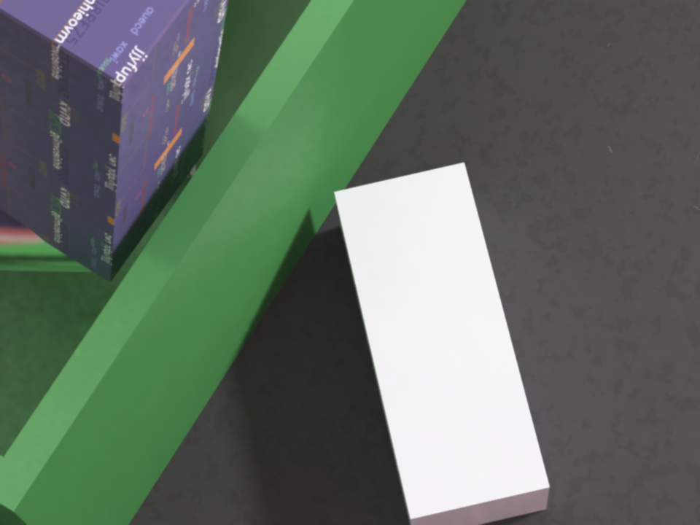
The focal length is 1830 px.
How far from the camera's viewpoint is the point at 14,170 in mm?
597

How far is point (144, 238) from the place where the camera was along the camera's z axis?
727mm

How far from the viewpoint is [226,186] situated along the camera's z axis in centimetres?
60.5

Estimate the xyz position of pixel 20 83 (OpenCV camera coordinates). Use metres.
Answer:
(-0.096, -0.052, 0.534)

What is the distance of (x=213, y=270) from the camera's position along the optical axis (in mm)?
632

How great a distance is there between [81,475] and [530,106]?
0.246m

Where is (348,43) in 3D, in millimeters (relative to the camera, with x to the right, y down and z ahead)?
(-1, -77, 644)

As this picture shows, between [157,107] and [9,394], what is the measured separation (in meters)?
0.200

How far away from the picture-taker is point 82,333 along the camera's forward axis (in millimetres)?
715

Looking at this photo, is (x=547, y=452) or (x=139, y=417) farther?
(x=547, y=452)

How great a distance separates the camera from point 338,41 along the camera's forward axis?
2.079 ft

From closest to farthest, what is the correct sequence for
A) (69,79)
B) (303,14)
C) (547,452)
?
(69,79) → (303,14) → (547,452)

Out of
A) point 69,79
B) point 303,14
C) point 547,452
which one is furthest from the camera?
point 547,452

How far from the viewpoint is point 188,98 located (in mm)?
583

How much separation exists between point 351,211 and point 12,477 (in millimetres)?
180

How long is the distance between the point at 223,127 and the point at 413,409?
0.501 feet

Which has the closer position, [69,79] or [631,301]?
[69,79]

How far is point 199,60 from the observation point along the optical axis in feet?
1.856

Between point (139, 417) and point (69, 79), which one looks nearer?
point (69, 79)

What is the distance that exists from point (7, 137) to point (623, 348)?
0.257 m

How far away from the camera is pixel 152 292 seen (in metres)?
0.593

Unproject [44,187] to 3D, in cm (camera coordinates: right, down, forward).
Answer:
(-9.9, -2.4, 59.4)

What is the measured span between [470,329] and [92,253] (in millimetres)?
143
